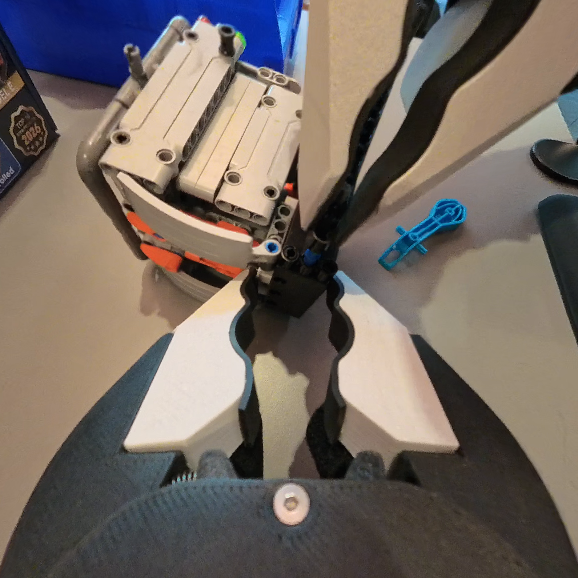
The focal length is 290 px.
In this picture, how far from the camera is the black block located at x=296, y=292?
139 mm

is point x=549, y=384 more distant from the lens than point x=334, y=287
yep

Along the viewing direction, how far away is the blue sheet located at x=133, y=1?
209 mm

